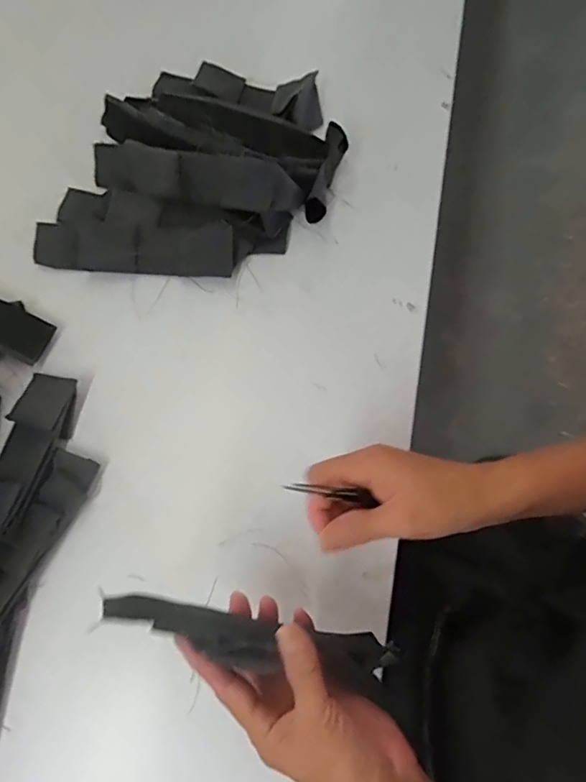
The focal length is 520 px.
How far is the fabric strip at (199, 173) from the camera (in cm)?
50.8
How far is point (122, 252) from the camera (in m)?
0.49
